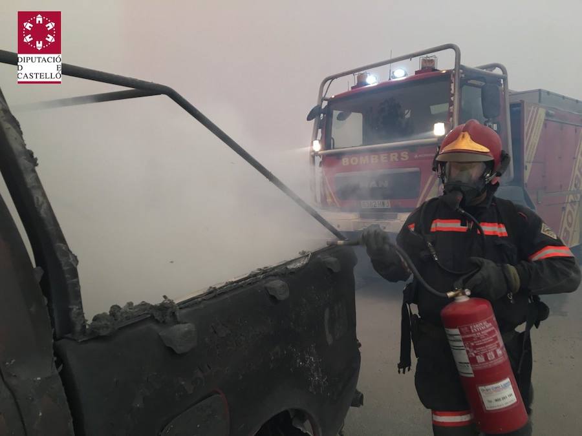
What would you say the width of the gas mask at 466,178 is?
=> I'd put it at 0.19 meters.
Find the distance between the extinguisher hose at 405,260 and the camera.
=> Maybe 2.19 meters.
